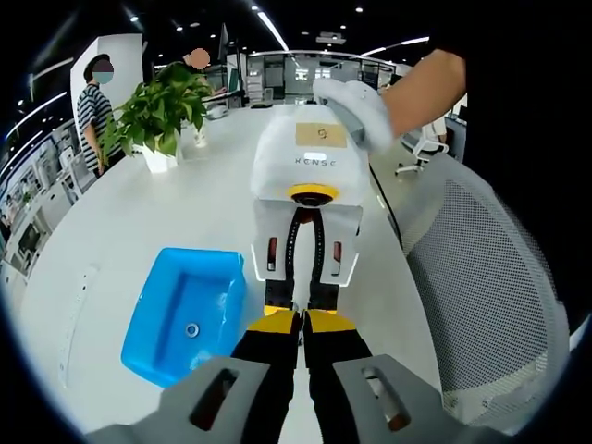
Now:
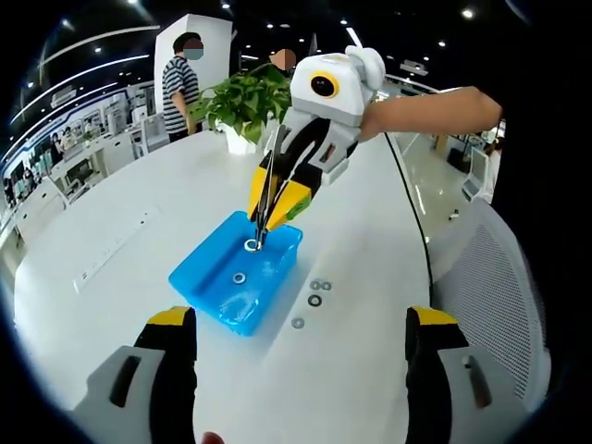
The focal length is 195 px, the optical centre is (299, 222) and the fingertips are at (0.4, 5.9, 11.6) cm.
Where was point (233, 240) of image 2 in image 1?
[172, 284]
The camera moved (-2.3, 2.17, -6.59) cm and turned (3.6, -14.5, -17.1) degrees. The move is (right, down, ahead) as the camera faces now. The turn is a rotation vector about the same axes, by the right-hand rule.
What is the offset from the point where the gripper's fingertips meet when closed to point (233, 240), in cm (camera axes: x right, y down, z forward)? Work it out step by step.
Match in image 1: (172, 284)
Lens distortion: too large to triangulate
Depth by eye: about 31.4 cm
Right of the camera: about -11.0 cm
Down from the camera: about 3.0 cm
From the fingertips = (right, down, depth) - fingertips = (-11.0, 3.0, 31.4) - (0.4, 5.9, 11.6) = (-11.4, -2.9, 19.8) cm
Is that point where the fingertips would close? no
